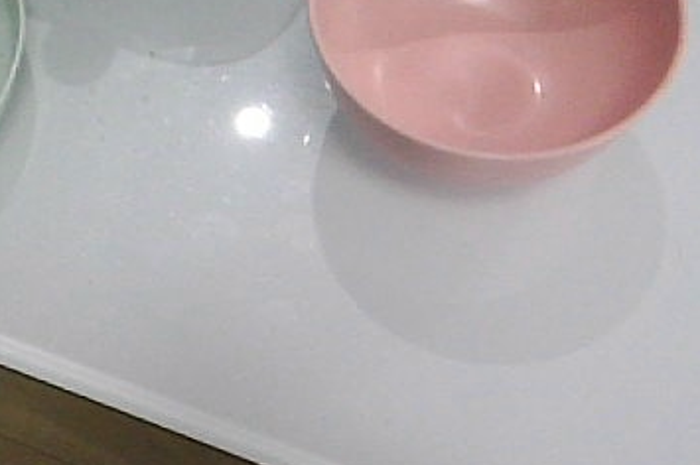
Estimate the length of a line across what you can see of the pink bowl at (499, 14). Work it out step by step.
True size ≈ 13.6 cm
Edges: (310, 12), (683, 12)
Apparent size = 683 - 310 = 373 px
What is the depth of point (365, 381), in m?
0.354
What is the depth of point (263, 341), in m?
0.361
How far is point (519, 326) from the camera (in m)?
0.362
